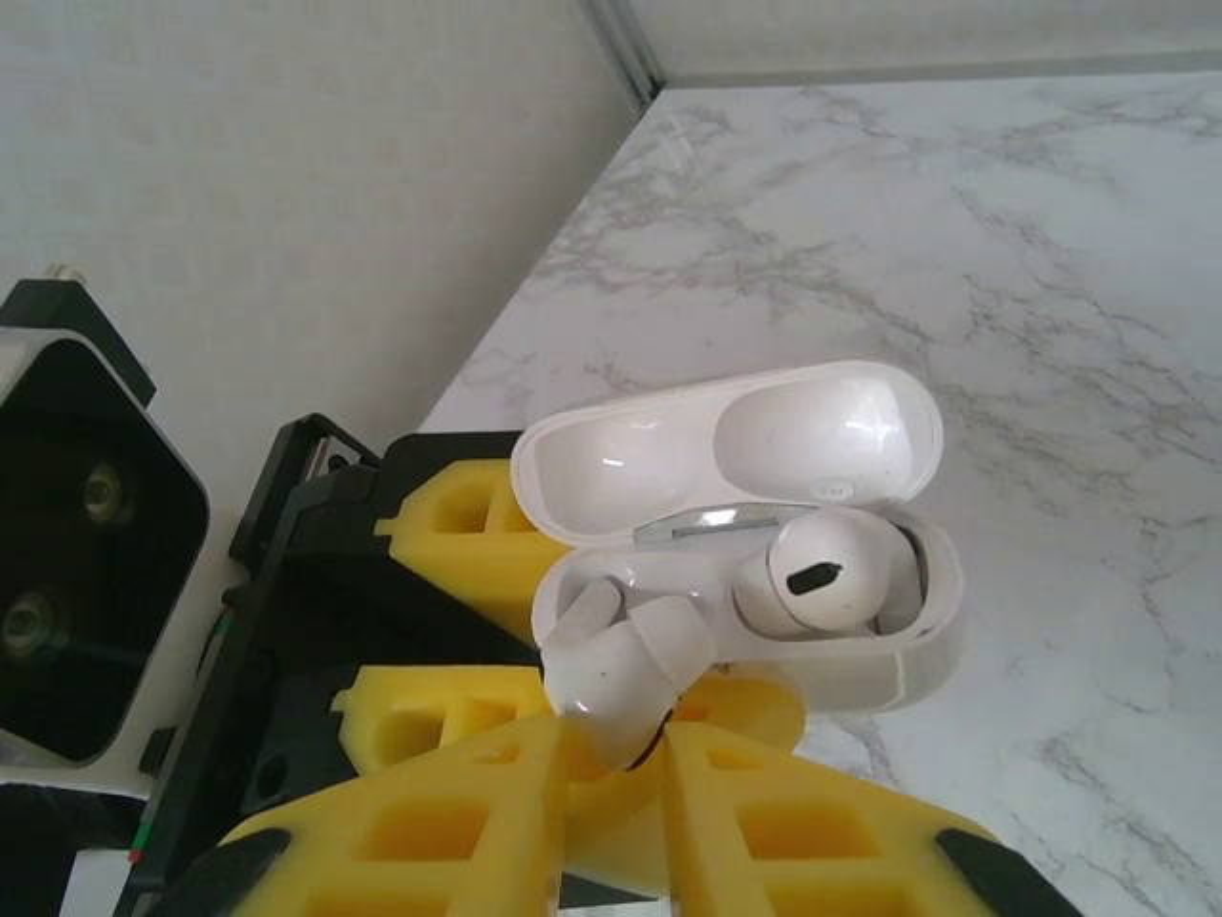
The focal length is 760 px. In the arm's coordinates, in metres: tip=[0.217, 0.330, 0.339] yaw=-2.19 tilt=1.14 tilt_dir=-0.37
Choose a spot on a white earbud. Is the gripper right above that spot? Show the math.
White earbud: at (615, 673)
Going straight down, the gripper lands at: (614, 750)
Error right in the image ≈ 0.005 m
Error up in the image ≈ 0.006 m
Image right, in the arm's axes = (cos(yaw), sin(yaw)) = (cos(-2.19), sin(-2.19)) = (-0.580, -0.814)
Image up, in the arm's axes = (-sin(yaw), cos(yaw)) = (0.814, -0.580)
Move = error right × image right + error up × image up = 0.005 × (-0.580, -0.814) + 0.006 × (0.814, -0.580) = (0.002, -0.008) m
Target = tip + move = (0.217, 0.330) + (0.002, -0.008) = (0.219, 0.322) m
Length of the move = √(0.002² + (-0.008)²) = 0.008 m
Lined up (within 0.02 m)? 0.008 < 0.02, so yes
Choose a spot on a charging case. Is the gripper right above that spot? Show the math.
Charging case: at (898, 660)
Going straight down, the gripper lands at: (614, 750)
Error right in the image ≈ 0.034 m
Error up in the image ≈ 0.009 m
Image right, in the arm's axes = (cos(yaw), sin(yaw)) = (cos(-2.19), sin(-2.19)) = (-0.580, -0.814)
Image up, in the arm's axes = (-sin(yaw), cos(yaw)) = (0.814, -0.580)
Move = error right × image right + error up × image up = 0.034 × (-0.580, -0.814) + 0.009 × (0.814, -0.580) = (-0.012, -0.033) m
Target = tip + move = (0.217, 0.330) + (-0.012, -0.033) = (0.205, 0.297) m
Length of the move = √((-0.012)² + (-0.033)²) = 0.035 m
Lined up (within 0.02 m)? 0.035 ≥ 0.02, so no
